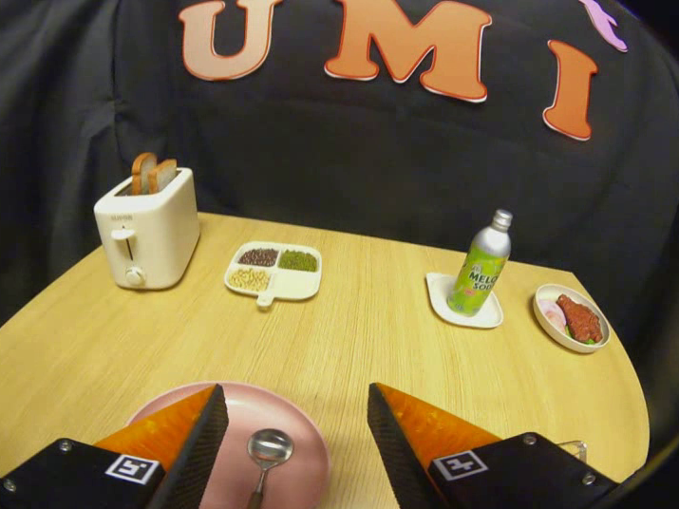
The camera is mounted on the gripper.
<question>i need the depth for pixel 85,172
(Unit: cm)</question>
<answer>~68.1 cm</answer>
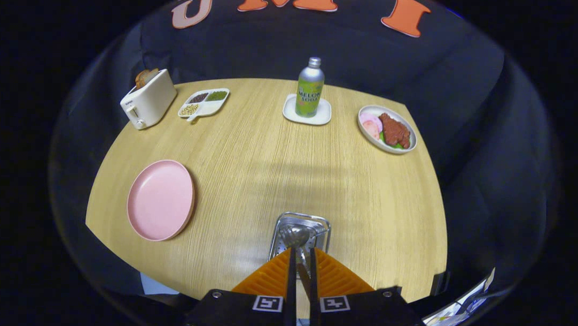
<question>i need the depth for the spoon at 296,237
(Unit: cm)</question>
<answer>~27.4 cm</answer>
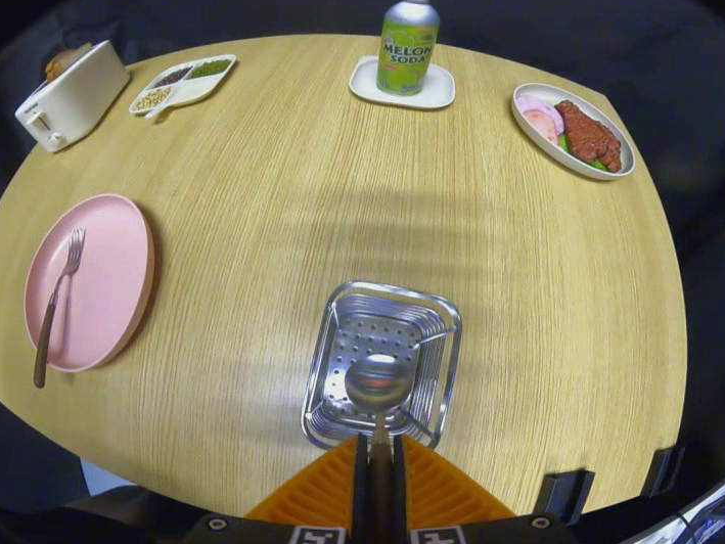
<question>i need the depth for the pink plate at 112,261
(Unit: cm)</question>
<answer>~28.0 cm</answer>
